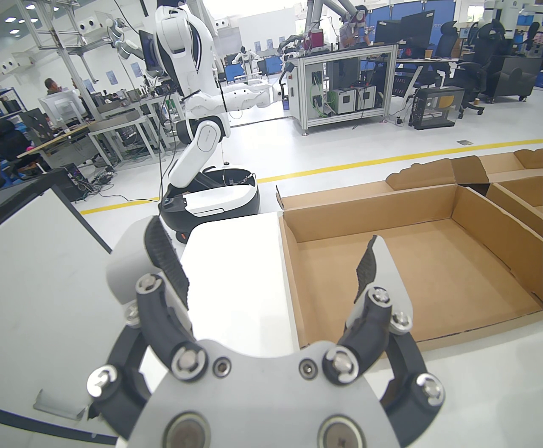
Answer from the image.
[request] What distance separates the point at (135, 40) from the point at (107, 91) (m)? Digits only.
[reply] 1.86
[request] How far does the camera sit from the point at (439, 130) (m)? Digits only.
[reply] 2.33
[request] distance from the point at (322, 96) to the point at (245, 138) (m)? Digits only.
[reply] 1.24
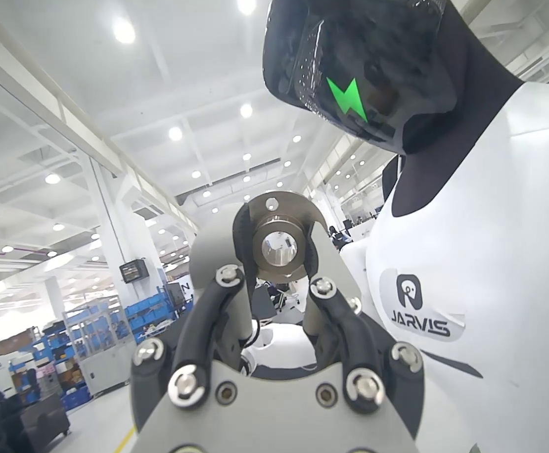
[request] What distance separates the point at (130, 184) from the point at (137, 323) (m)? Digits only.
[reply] 3.30
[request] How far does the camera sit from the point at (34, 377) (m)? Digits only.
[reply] 3.25
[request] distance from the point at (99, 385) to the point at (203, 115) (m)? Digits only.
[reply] 6.34
